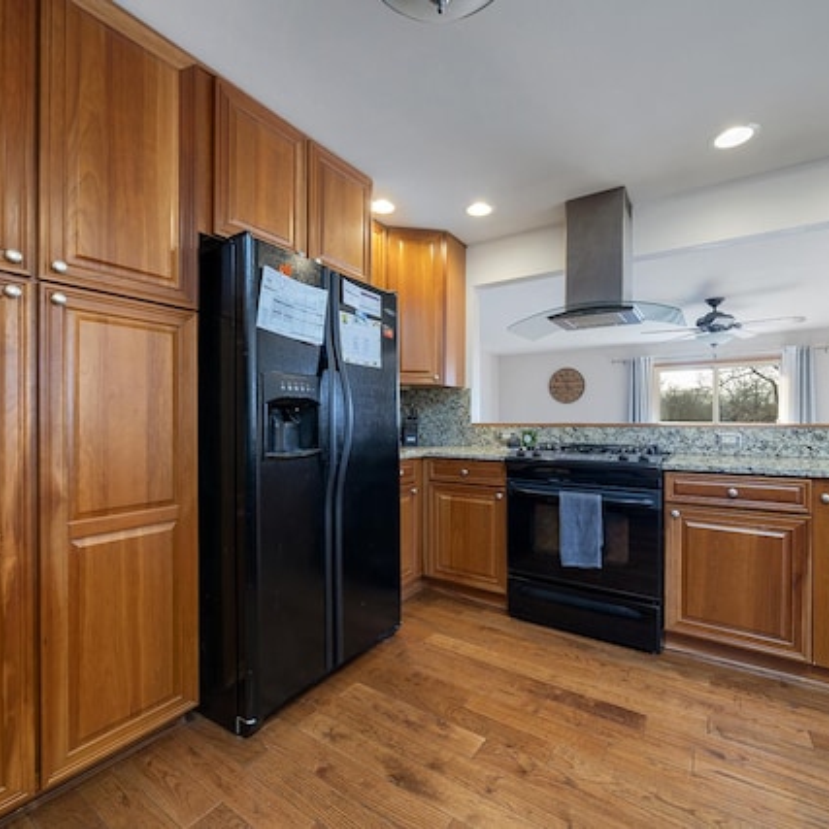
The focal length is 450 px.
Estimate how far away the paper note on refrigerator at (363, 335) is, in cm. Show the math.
Opposite edges: (360, 314), (360, 366)
Actual span ≈ 21.2 cm
Span in the image = 366 - 314 = 52 px
Depth = focal length * actual span / span in the image = 450 * 21.2 / 52 = 183.5 cm
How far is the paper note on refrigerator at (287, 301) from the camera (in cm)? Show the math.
Opposite edges: (258, 296), (326, 316)
Actual span ≈ 24.7 cm
Span in the image = sqrt((326 - 258)^2 + (316 - 296)^2) = 71 px
Depth = focal length * actual span / span in the image = 450 * 24.7 / 71 = 156.5 cm
